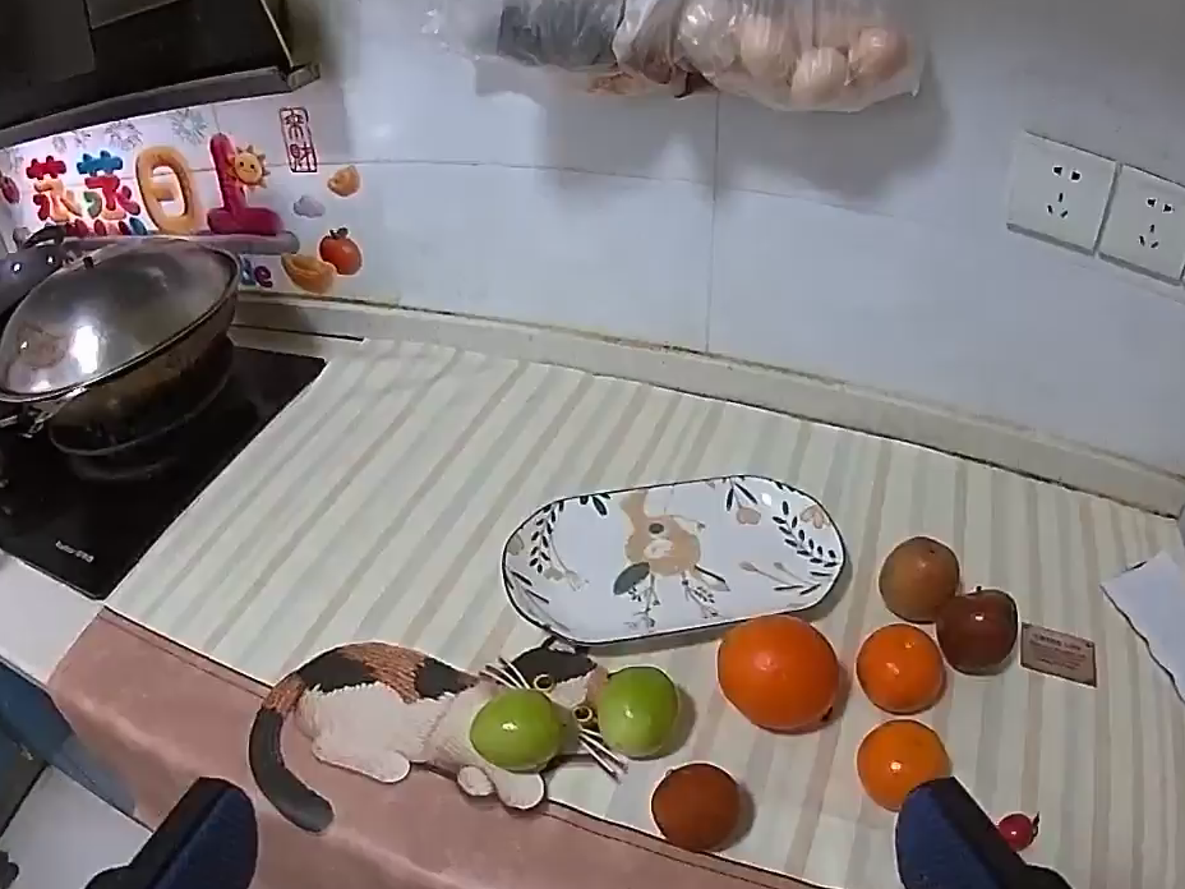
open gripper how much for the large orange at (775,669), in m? 0.084 m.
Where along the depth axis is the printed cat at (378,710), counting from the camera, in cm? 56.9 cm.
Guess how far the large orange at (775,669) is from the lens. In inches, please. 20.0 in.
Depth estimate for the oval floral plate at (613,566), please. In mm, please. 650 mm.
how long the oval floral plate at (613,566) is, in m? 0.284 m.
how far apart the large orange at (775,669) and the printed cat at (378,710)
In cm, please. 29.1 cm.
